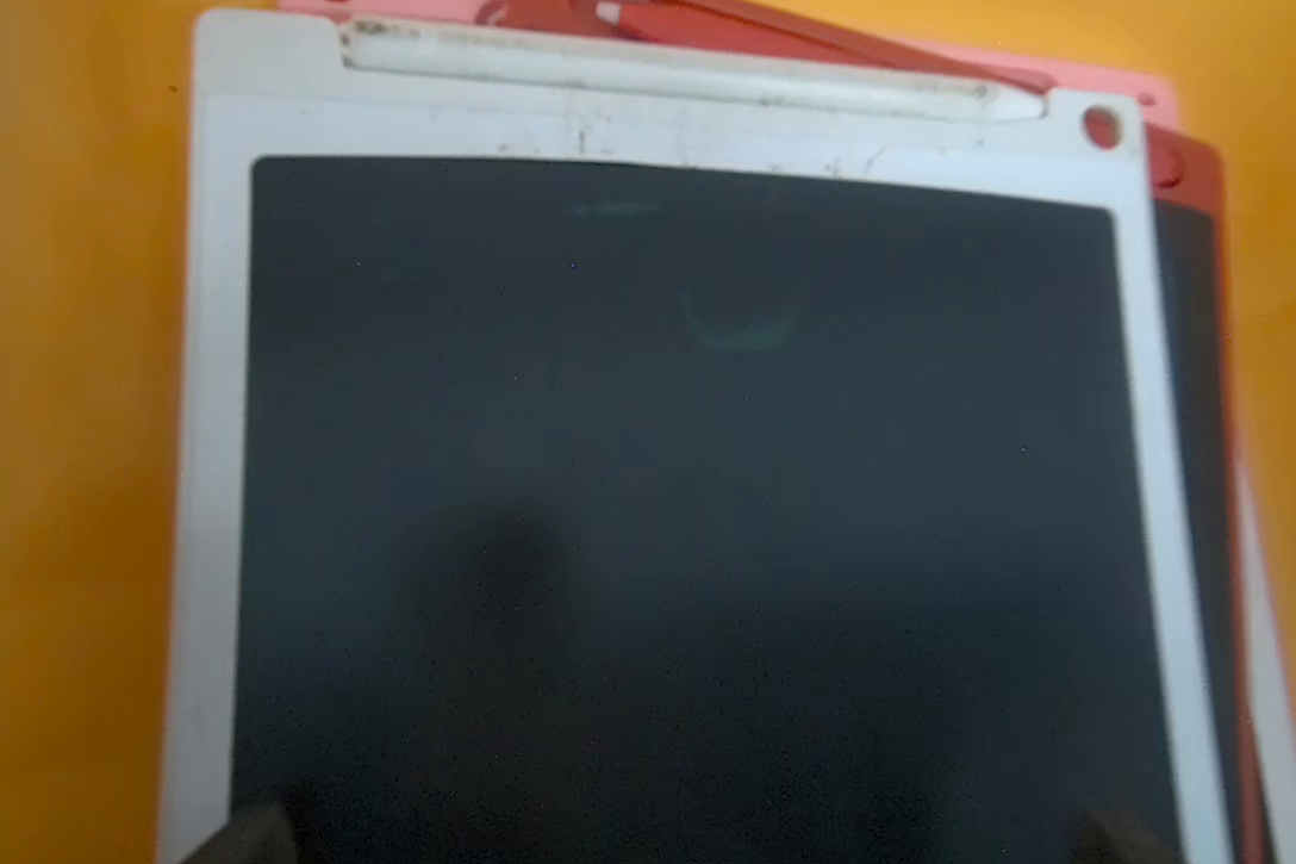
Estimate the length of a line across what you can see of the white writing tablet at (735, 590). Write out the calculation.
Actual span ~ 14.8 cm
Endpoints: (176, 570), (1198, 608)
Span in the image = sqrt((1198 - 176)**2 + (608 - 570)**2) = 1023 px
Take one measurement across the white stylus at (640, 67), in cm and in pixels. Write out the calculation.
Actual span ~ 11.2 cm
Endpoints: (339, 41), (1046, 102)
Span in the image = sqrt((1046 - 339)**2 + (102 - 41)**2) = 710 px
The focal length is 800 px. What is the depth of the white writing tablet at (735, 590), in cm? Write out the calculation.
Depth = focal length * actual span / span in the image = 800 * 14.8 / 1023 = 11.6 cm
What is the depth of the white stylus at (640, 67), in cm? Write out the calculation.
Depth = focal length * actual span / span in the image = 800 * 11.2 / 710 = 12.6 cm
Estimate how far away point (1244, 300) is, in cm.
17.0
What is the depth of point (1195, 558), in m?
0.13
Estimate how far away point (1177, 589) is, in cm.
13.0
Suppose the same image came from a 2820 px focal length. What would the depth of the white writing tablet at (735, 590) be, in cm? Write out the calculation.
Depth = focal length * actual span / span in the image = 2820 * 14.8 / 1023 = 40.8 cm
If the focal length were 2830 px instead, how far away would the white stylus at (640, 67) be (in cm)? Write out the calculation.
Depth = focal length * actual span / span in the image = 2830 * 11.2 / 710 = 44.6 cm
